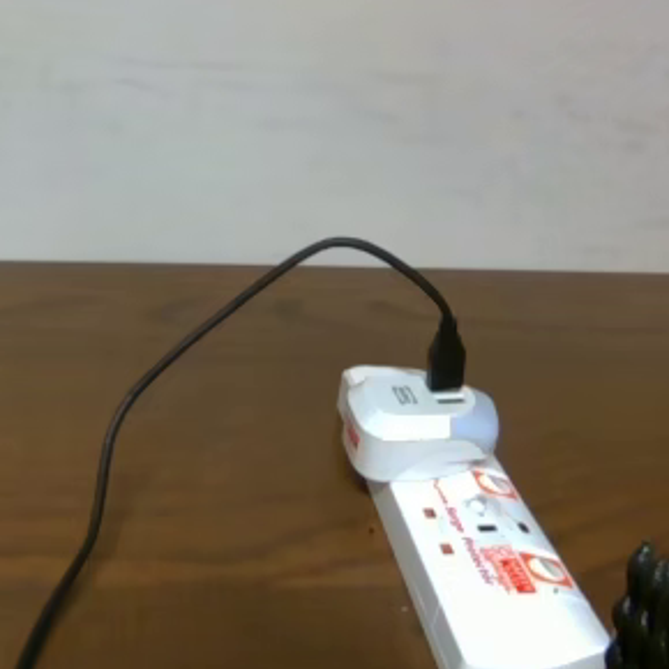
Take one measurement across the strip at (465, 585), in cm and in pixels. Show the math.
Real size: about 6.4 cm
Opposite edges: (415, 611), (549, 544)
Size in pixels = sqrt((549 - 415)^2 + (611 - 544)^2) = 150 px
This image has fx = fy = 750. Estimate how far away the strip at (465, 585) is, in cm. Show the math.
Depth = focal length * real size / size in pixels = 750 * 6.4 / 150 = 32.0 cm
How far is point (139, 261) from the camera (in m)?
0.614
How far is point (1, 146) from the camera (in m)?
0.559
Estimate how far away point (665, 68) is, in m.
0.567
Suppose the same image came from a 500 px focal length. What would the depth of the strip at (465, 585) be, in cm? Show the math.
Depth = focal length * real size / size in pixels = 500 * 6.4 / 150 = 21.3 cm
